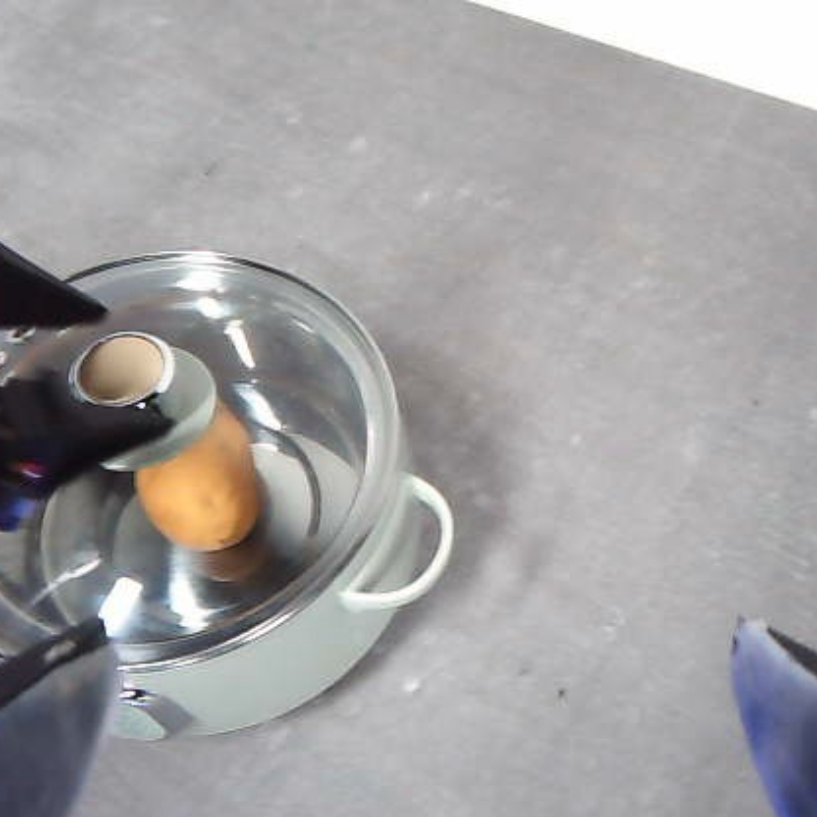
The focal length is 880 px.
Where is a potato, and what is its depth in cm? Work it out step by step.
Location: (199, 491)
Opposite edges: (161, 531), (252, 453)
Apparent span = √((252 - 161)² + (531 - 453)²) = 120 px
Real span ≈ 6.3 cm
Distance from the camera = focal length · real span / apparent span = 880 · 6.3 / 120 = 46.2 cm
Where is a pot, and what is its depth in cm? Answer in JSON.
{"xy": [374, 570], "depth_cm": 42.5}
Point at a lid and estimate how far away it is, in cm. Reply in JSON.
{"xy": [275, 376], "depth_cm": 51.8}
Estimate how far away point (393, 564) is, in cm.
43.5
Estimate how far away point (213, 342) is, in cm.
50.6
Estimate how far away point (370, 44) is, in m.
0.78
